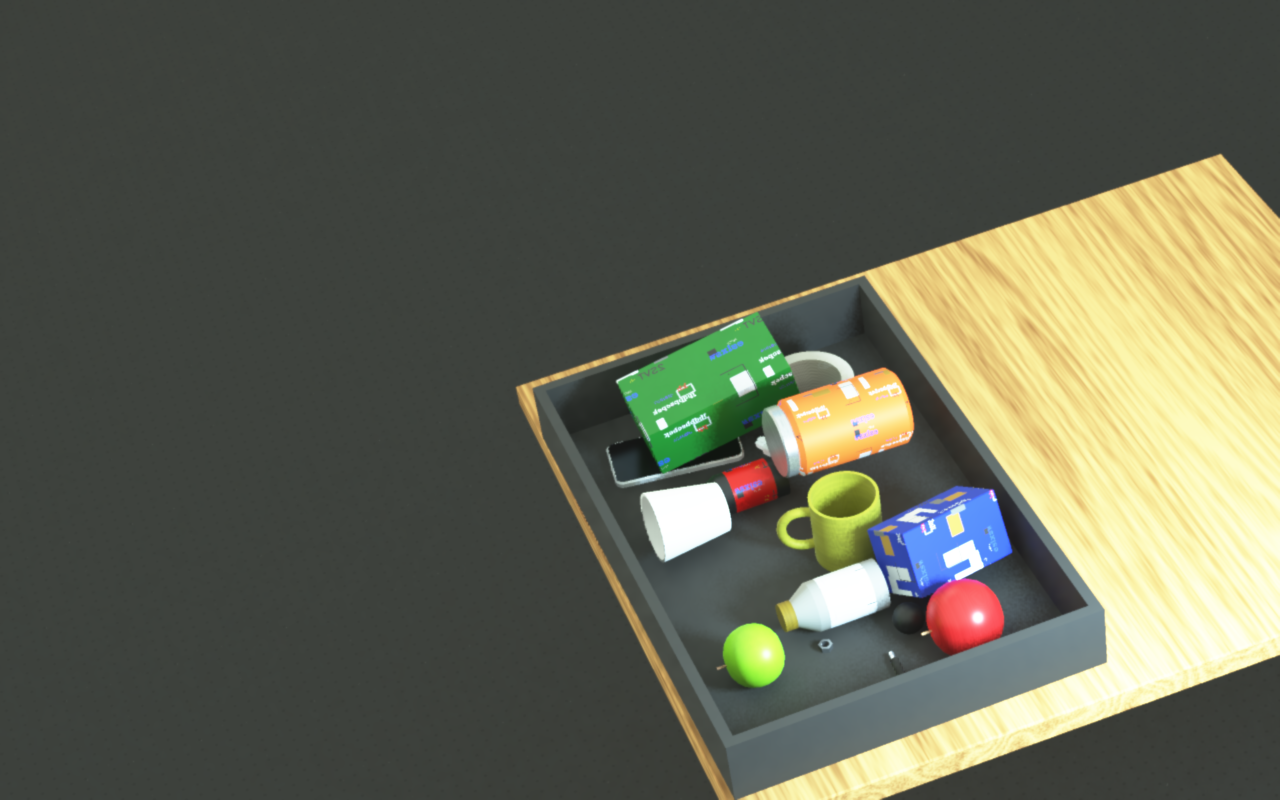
- the ball seen at x=908, y=618 distance from lens: 3.0 metres.
- the jar seen at x=838, y=423 depth value: 3.1 metres.
- the mug seen at x=838, y=519 depth value: 3.0 metres.
- the ball seen at x=908, y=618 distance from the jar seen at x=838, y=423: 0.2 metres.
- depth order the point at x=1076, y=195 vs the point at x=795, y=370 - farther: The point at x=1076, y=195.
- sensor-to-box seen at x=708, y=392 distance: 3.2 metres.
- depth at the point at x=688, y=433: 3.2 metres.
